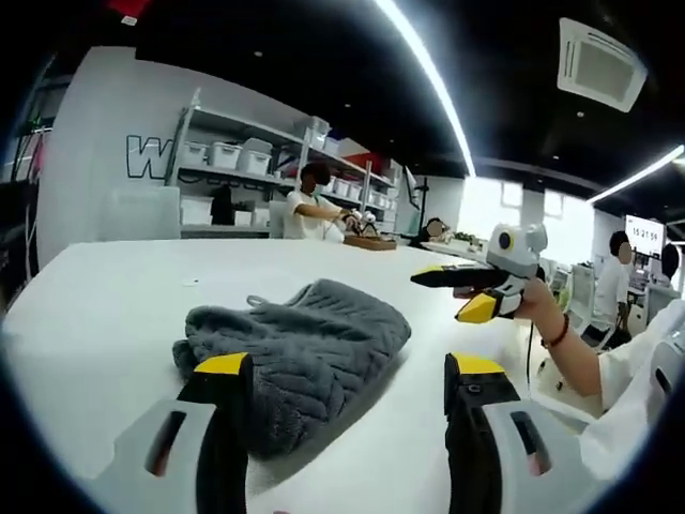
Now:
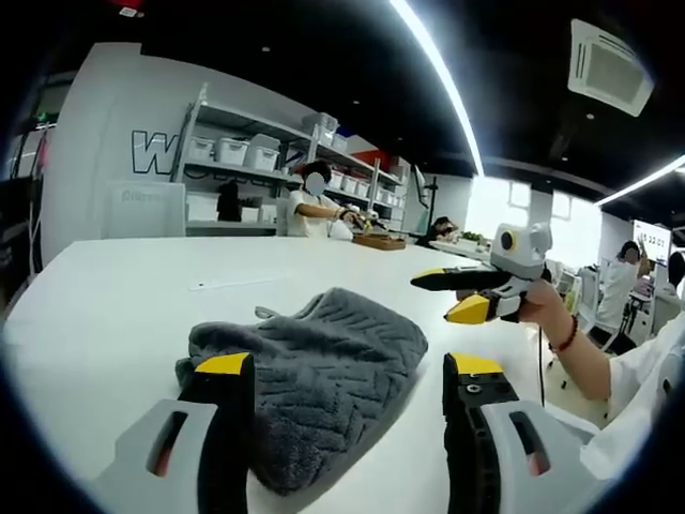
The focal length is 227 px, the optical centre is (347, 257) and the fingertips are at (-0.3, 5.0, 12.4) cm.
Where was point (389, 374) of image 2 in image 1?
[369, 351]
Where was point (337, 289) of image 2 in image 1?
[324, 280]
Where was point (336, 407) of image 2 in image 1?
[318, 376]
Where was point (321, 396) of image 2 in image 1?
[304, 367]
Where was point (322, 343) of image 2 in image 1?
[308, 324]
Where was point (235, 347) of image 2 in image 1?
[228, 329]
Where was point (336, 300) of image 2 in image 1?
[323, 289]
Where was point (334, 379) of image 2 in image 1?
[317, 353]
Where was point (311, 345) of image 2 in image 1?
[298, 326]
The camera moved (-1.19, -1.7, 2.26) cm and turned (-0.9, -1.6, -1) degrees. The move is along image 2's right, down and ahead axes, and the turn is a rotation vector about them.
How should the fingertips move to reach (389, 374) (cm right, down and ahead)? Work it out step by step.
Match in image 1: (369, 351)
Lens distortion: too large to triangulate
Estimated depth ≈ 18.0 cm
Right of the camera ≈ 3.7 cm
Down from the camera ≈ 10.3 cm
Offset = (right, down, depth) − fingertips = (3.7, 10.3, 18.0) − (-0.3, 5.0, 12.4) = (4.0, 5.3, 5.6) cm
Between the fingers? no
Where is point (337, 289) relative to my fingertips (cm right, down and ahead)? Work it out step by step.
Match in image 1: (324, 280)
Lens distortion: small
With the camera's turn undone = (324, 280) rotated by (0.9, 1.6, 1) degrees = (330, 276)
Disparity in y = 276 − 289 = -13 px
Pixels from centre = 276 − 257 = 19 px
Depth = (focal length × move down − pixels from centre × move ahead) / disparity = (227 × (-1.7) − 19 × 2.26) / (-13) = (-385.9 − 42.94) / (-13) = -428.84 / (-13) = 33.0 cm
Right of the camera = (x − centre x) × depth / focal length = (337 − 347) × 33.0 / 227 = -1.5 cm
Down from the camera = (y − centre y) × depth / focal length = (289 − 257) × 33.0 / 227 = 4.7 cm
Offset = (right, down, depth) − fingertips = (-1.5, 4.7, 33.0) − (-0.3, 5.0, 12.4) = (-1.2, -0.3, 20.6) cm
Between the fingers? no
